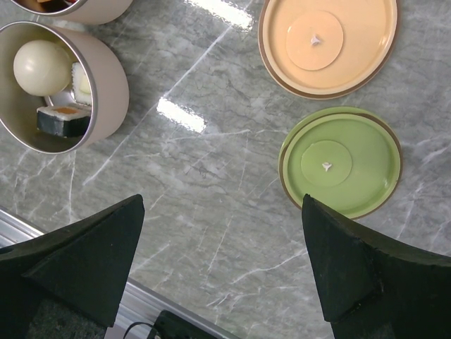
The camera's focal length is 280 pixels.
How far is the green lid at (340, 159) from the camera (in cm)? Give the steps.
Real size ~ 10.9 cm
Endpoints: (282, 148), (400, 172)
Size in the image = sqrt((400 - 282)**2 + (172 - 148)**2) = 120 px
Depth = focal length * real size / size in the image = 280 * 10.9 / 120 = 25.4 cm
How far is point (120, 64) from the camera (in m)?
0.28
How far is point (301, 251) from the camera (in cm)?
31.6
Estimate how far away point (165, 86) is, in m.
0.29
